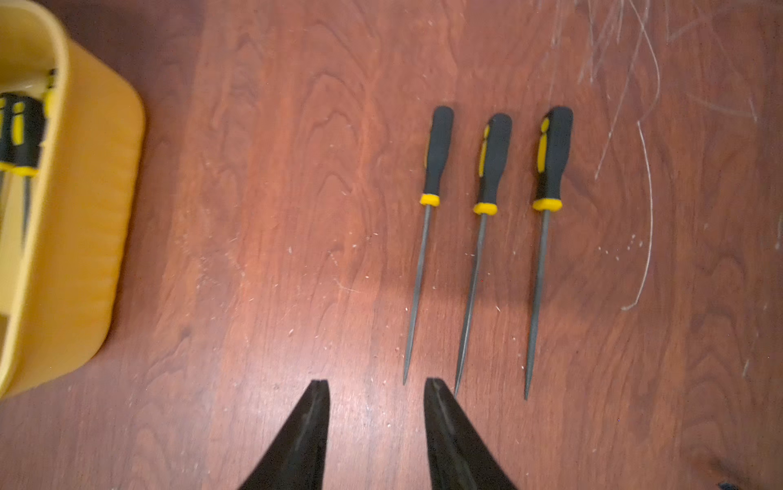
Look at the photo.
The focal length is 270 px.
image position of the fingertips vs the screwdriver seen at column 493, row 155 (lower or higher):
lower
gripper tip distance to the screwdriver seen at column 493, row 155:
14.9 centimetres
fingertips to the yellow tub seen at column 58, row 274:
21.8 centimetres
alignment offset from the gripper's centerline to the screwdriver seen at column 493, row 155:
right: 7.2 centimetres / up: 5.5 centimetres
